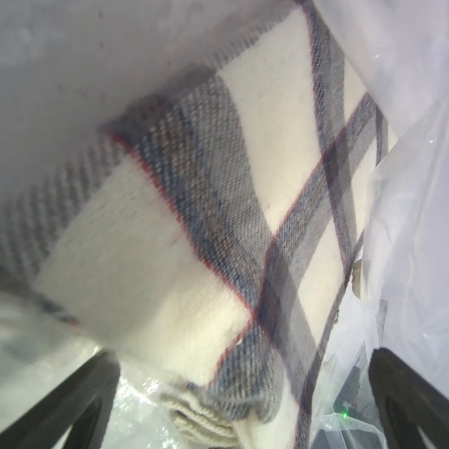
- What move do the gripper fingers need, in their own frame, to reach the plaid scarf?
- 0.006 m left / 0.039 m up / 0.043 m forward
